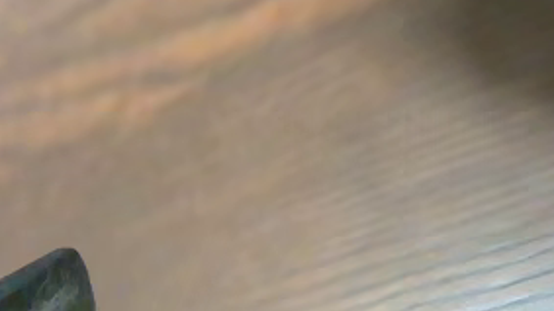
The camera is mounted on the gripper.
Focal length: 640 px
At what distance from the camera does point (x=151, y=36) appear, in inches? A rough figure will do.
10 inches.

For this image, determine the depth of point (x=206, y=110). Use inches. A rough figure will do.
10 inches.

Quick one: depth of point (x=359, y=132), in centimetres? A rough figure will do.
21 centimetres.

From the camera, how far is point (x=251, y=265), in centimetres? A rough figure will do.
23 centimetres.

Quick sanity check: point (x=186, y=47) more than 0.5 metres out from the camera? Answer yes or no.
No.

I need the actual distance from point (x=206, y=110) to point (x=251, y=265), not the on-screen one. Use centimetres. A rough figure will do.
6 centimetres.

